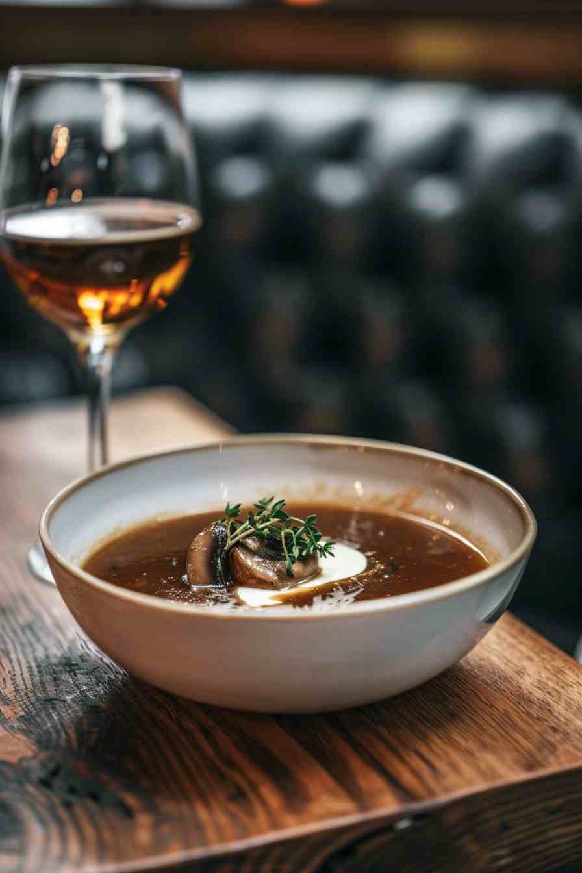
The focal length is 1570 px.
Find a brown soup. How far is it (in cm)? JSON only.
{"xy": [356, 527], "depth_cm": 59.3}
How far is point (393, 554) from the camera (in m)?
0.566
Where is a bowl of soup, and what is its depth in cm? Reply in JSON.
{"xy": [295, 606], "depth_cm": 52.1}
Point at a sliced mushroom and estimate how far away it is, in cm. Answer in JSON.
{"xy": [266, 566], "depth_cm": 53.4}
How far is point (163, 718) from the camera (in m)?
0.518
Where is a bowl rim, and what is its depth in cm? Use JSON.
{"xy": [300, 614], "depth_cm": 46.8}
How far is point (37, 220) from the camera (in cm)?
67.6
